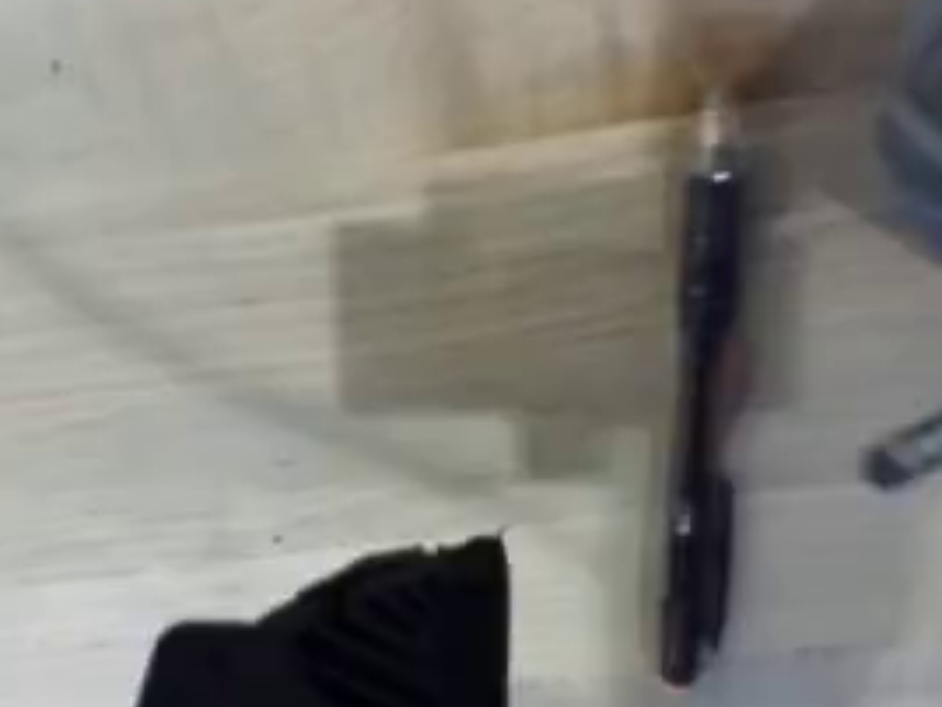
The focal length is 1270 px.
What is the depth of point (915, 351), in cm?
28.7
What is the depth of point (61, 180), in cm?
27.4
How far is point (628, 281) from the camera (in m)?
0.281
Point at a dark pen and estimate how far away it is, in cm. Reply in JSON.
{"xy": [712, 358], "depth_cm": 28.5}
